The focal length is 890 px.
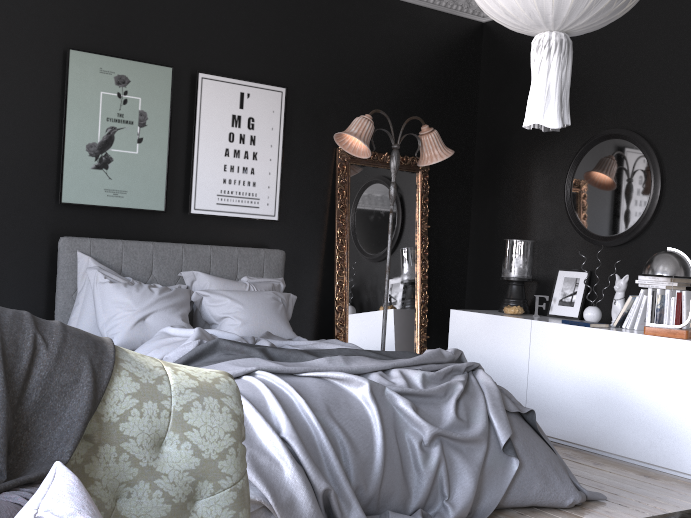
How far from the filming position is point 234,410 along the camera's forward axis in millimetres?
2397

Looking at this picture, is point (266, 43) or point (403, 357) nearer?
point (403, 357)

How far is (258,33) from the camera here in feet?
22.9

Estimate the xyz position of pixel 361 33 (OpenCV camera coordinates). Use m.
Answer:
(0.13, -1.90, 7.53)

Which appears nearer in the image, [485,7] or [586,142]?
[485,7]

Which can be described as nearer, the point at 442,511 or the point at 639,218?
the point at 442,511

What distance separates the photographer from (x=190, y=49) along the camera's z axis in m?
6.65

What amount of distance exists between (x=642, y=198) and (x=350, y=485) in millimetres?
3857

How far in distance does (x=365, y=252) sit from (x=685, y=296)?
8.58 ft

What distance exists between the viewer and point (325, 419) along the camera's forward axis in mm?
4150

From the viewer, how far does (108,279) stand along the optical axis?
5884 millimetres

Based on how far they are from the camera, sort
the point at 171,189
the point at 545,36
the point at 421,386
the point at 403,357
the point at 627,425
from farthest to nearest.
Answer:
the point at 171,189
the point at 627,425
the point at 403,357
the point at 421,386
the point at 545,36

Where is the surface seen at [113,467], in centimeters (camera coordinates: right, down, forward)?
(-57, 51, 215)

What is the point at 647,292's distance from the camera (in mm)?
6344

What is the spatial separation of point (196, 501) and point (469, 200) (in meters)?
6.31

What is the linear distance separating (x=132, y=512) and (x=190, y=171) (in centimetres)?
473

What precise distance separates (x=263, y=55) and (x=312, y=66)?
18.1 inches

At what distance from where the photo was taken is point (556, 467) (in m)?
4.80

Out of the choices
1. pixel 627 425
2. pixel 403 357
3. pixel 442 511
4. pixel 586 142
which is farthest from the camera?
pixel 586 142

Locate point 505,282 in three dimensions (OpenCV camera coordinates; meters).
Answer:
(1.42, 0.21, 7.92)

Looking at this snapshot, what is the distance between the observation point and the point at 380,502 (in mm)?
4185

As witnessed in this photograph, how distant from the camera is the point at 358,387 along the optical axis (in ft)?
14.5

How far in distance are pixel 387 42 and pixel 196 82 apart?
1.90 meters
